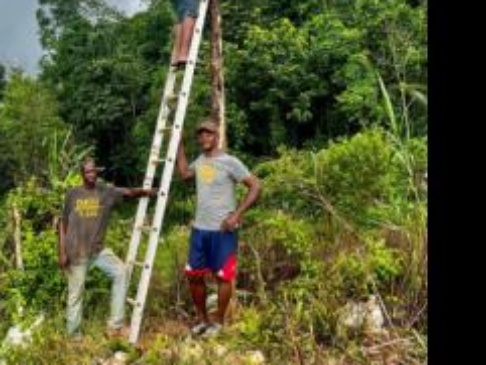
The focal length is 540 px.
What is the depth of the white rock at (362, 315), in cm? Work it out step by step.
Endpoints: (340, 316), (384, 316)
True span ≈ 29.0 cm
Apparent span = 384 - 340 = 44 px
Depth = focal length · true span / apparent span = 540 · 29.0 / 44 = 355.9 cm
